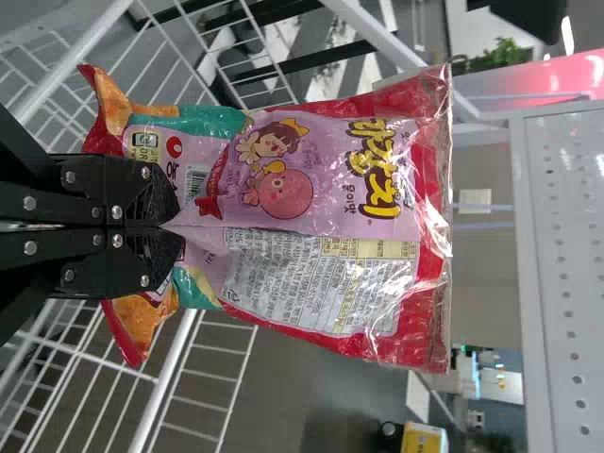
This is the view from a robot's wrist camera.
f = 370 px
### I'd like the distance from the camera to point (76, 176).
119mm.

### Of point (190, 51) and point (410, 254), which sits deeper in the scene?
Point (190, 51).

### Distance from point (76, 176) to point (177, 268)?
74mm.

